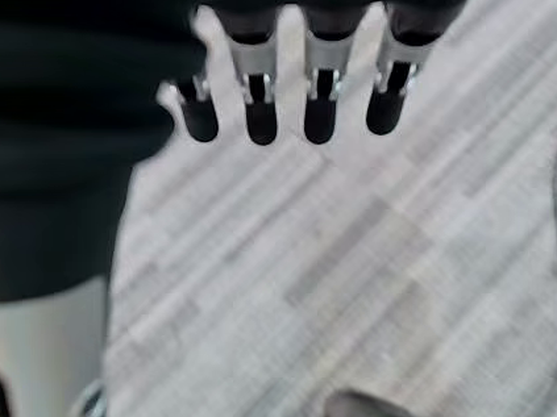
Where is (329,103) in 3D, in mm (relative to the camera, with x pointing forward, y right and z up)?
(169, 21, 43)

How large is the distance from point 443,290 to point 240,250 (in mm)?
287

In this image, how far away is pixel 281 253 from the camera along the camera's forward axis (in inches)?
23.59

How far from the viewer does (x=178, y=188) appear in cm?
66.7

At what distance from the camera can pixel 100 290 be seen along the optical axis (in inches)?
2.79

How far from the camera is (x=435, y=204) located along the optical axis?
0.591 meters

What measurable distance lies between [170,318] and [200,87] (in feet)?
1.589

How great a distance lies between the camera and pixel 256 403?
0.532m

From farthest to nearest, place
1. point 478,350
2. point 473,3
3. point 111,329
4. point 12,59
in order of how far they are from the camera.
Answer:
point 473,3
point 111,329
point 478,350
point 12,59

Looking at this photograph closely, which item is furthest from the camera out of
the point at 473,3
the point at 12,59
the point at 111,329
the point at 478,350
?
the point at 473,3

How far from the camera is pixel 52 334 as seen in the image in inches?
2.58

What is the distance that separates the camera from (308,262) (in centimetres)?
58.8

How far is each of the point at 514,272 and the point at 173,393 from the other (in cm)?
47.8

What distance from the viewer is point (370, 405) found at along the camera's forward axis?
0.491 m

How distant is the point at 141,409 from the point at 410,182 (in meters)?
0.482

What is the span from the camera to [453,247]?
566 mm

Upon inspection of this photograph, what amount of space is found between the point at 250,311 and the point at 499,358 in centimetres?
32.5

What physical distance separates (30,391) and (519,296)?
592 millimetres

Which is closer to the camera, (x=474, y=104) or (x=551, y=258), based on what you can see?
(x=551, y=258)

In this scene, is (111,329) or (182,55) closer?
(182,55)

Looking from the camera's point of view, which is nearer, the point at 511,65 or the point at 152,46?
the point at 152,46

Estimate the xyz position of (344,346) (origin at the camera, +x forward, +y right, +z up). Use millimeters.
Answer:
(542, 87, -181)

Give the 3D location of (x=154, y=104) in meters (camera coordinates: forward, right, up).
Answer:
(0.067, -0.020, 0.017)
